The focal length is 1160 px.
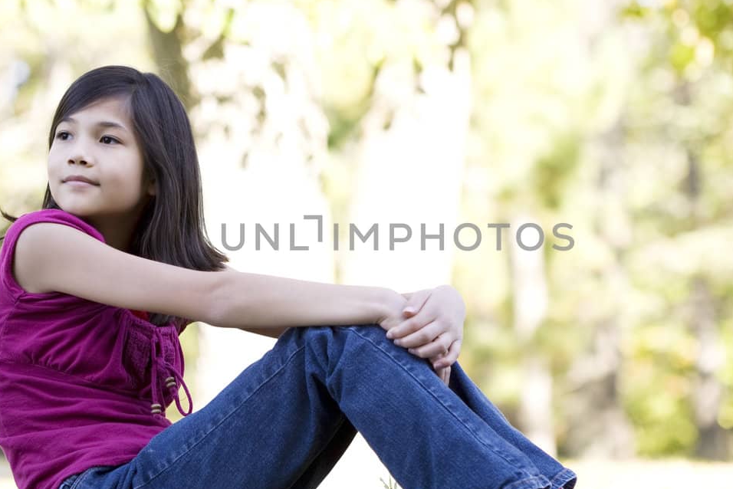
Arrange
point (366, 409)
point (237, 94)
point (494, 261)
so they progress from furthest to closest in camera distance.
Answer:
1. point (494, 261)
2. point (237, 94)
3. point (366, 409)

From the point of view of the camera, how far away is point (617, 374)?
18.6m

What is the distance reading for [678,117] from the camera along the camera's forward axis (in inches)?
671

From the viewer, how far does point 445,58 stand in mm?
6345

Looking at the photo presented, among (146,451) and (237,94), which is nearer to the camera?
(146,451)

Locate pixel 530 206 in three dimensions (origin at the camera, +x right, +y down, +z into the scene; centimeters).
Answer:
(236, -55, 1668)

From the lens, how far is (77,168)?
282cm

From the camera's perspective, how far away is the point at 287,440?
2.51 m

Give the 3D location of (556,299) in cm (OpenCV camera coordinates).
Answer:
(315, 91, 1917)

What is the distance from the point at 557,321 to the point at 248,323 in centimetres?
1650

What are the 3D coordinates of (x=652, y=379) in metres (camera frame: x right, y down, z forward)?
(7.25, 3.43, 29.26)

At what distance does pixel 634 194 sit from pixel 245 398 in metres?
18.6

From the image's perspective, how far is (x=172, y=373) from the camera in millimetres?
2844

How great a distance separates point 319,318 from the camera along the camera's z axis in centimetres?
250

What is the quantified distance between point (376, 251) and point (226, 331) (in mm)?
941

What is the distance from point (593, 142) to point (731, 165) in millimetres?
2431

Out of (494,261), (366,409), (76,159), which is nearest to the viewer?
(366,409)

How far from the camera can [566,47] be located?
15.7 meters

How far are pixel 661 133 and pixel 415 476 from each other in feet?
62.2

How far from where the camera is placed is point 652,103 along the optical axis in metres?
18.6

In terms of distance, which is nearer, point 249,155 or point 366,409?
point 366,409

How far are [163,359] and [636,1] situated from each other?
6391 millimetres

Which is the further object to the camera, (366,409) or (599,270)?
(599,270)
